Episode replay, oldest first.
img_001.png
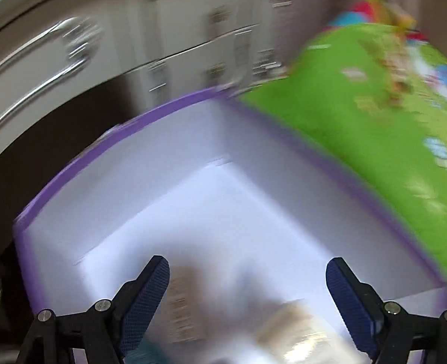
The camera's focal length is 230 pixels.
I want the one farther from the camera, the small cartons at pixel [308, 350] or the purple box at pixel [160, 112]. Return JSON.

{"estimate": "purple box"}

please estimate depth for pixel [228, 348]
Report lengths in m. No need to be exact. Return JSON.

{"estimate_m": 0.18}

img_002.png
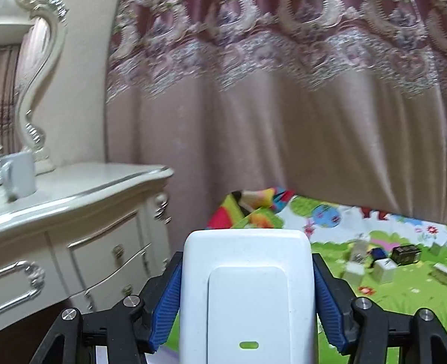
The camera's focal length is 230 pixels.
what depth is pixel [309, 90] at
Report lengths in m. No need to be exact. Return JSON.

{"estimate_m": 0.60}

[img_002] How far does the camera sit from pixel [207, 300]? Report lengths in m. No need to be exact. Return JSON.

{"estimate_m": 0.09}

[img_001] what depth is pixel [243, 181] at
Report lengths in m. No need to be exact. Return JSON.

{"estimate_m": 0.30}

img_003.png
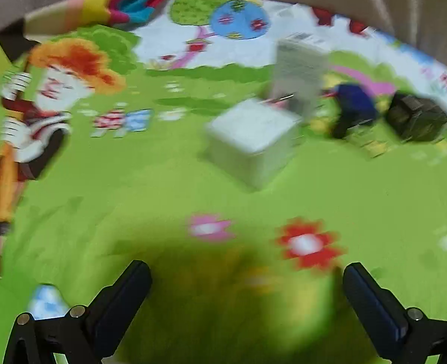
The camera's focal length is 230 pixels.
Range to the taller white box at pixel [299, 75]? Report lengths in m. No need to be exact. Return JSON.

{"estimate_m": 0.16}

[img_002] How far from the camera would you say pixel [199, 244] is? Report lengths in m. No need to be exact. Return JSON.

{"estimate_m": 0.10}

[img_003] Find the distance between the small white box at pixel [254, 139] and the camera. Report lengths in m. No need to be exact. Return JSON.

{"estimate_m": 0.12}

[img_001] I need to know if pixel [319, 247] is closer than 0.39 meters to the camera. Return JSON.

{"estimate": true}

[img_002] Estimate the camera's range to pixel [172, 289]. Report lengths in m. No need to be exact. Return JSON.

{"estimate_m": 0.09}

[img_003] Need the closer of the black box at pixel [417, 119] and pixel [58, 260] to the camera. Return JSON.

{"estimate": "pixel [58, 260]"}

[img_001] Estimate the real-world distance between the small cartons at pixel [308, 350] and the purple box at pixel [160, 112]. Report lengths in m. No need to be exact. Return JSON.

{"estimate_m": 0.26}

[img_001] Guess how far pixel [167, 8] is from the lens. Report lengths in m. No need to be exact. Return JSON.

{"estimate_m": 0.24}

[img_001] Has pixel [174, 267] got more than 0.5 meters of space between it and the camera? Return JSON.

{"estimate": false}

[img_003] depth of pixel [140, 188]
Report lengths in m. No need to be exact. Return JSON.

{"estimate_m": 0.15}

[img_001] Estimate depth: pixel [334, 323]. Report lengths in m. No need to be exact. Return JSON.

{"estimate_m": 0.19}

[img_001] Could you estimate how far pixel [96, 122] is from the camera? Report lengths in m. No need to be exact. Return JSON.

{"estimate_m": 0.37}

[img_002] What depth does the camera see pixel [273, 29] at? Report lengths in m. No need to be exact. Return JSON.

{"estimate_m": 0.63}

